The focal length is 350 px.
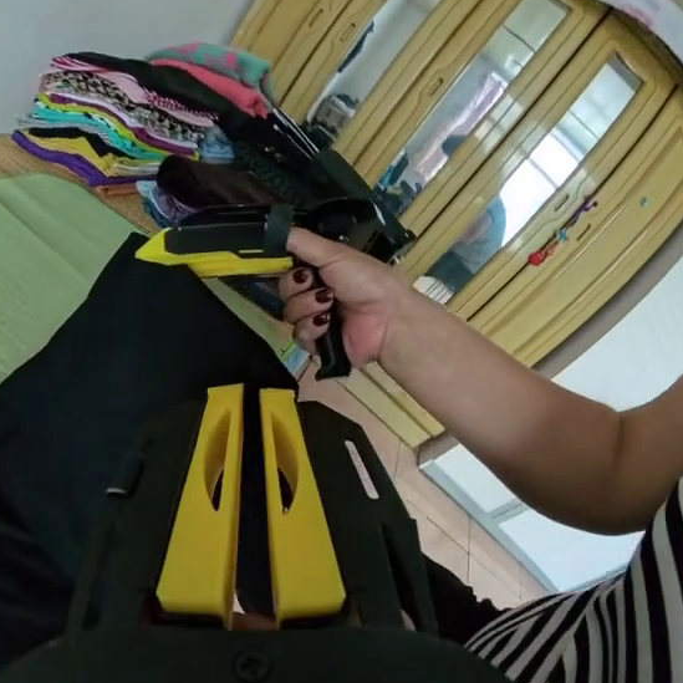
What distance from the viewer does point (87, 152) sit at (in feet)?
2.264

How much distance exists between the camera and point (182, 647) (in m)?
0.037

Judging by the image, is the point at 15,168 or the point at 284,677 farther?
the point at 15,168

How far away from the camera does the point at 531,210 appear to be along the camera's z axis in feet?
4.979

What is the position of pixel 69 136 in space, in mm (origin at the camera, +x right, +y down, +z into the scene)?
(-670, -602, 670)

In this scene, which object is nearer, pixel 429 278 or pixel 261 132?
pixel 261 132

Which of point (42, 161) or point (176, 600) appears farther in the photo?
point (42, 161)

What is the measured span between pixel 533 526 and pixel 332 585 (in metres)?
2.921

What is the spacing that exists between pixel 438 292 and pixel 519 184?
2.169ft

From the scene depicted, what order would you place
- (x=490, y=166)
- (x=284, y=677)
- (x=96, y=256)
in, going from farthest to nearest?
(x=490, y=166) → (x=96, y=256) → (x=284, y=677)

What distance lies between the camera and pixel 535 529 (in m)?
2.244

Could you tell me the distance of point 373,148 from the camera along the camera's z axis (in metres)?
1.531

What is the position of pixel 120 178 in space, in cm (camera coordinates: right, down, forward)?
(-55.4, -46.8, 76.8)

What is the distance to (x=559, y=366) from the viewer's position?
1.715m

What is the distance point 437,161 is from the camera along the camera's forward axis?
1509mm

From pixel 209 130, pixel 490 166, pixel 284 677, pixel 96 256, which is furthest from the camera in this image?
pixel 490 166

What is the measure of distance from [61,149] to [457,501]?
2722mm

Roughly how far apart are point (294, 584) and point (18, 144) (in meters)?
1.297

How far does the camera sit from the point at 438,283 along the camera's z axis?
1.762m

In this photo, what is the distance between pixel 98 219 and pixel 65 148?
30.0 cm

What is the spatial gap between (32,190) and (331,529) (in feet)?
3.222

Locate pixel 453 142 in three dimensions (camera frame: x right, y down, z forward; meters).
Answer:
(0.538, -0.891, 1.457)

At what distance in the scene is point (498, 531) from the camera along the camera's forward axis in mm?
2304
